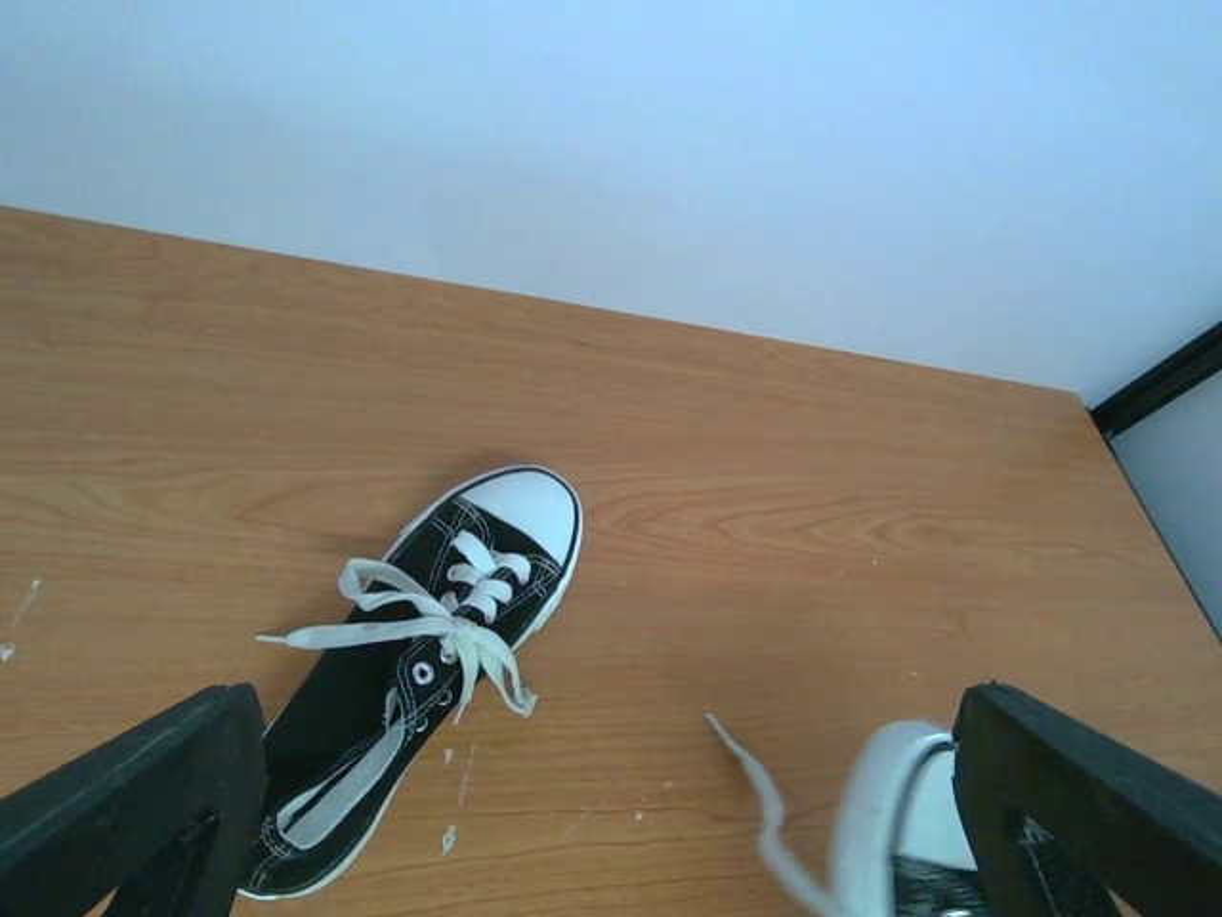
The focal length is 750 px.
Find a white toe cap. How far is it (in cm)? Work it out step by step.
Position in the image: (527, 497)
Opposite edges: (495, 476), (577, 532)
Span in pixels = √((577 − 495)² + (532 − 476)²) = 99 px
Physical span ≈ 5.8 cm
Depth = focal length × physical span / span in pixels = 750 × 5.8 / 99 = 43.9 cm
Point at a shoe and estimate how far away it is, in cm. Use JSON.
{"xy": [472, 577], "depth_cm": 38.4}
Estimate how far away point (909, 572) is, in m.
0.566
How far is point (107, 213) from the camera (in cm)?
47.8
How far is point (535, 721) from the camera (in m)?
0.404
